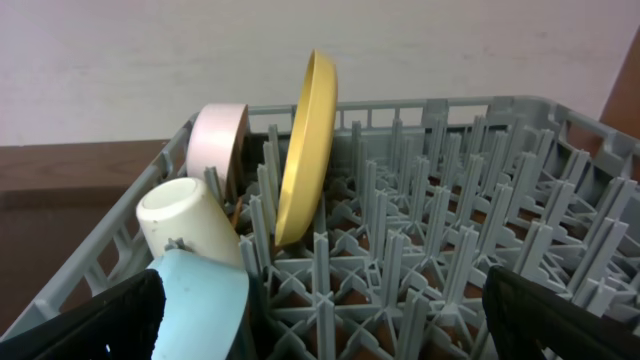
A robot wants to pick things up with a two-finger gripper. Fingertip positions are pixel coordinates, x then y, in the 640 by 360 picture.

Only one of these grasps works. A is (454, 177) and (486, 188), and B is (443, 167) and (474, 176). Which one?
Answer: A

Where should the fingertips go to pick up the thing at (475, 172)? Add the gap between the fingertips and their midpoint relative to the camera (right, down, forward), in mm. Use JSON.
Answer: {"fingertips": [[446, 174], [495, 191]], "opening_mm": 50, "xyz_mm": [158, 4, 334]}

